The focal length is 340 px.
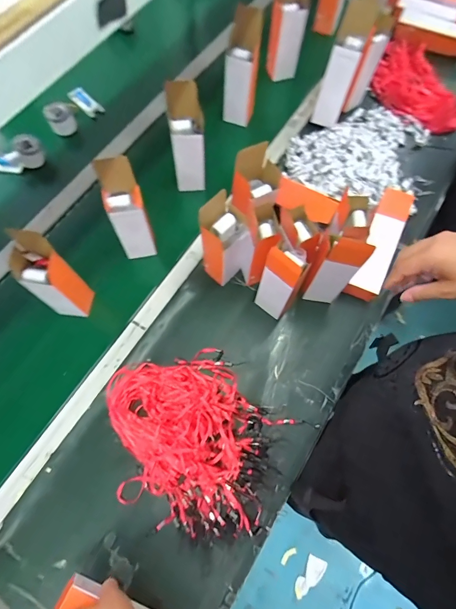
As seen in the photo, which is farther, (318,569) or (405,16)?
(318,569)

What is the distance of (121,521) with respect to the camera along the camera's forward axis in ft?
2.01

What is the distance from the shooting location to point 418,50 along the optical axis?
3.318 ft

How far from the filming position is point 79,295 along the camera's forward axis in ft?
2.20

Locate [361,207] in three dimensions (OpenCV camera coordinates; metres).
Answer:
(0.246, -0.179, 0.626)

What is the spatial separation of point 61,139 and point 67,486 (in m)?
0.84

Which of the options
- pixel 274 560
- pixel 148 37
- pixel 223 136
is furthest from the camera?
pixel 148 37

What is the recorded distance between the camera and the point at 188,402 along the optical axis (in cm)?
65.8

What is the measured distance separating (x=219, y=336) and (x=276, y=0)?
2.860ft

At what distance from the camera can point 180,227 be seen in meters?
0.86

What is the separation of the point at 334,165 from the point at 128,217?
1.658 ft

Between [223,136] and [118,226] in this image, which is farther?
[223,136]

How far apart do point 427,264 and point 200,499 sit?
52.5 centimetres

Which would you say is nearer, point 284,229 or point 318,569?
point 284,229

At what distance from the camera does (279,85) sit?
3.362 feet

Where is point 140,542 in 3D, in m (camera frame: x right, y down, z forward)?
(-0.157, 0.425, 0.605)

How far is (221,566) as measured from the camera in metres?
0.58

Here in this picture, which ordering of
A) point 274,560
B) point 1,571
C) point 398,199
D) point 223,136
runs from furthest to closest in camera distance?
point 274,560 → point 223,136 → point 398,199 → point 1,571

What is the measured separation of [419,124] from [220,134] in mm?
538

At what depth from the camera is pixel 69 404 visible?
0.69 m

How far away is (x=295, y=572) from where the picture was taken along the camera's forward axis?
1.24 metres

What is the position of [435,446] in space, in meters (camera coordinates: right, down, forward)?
(0.188, 0.129, 0.308)

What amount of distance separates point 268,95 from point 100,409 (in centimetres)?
99.1
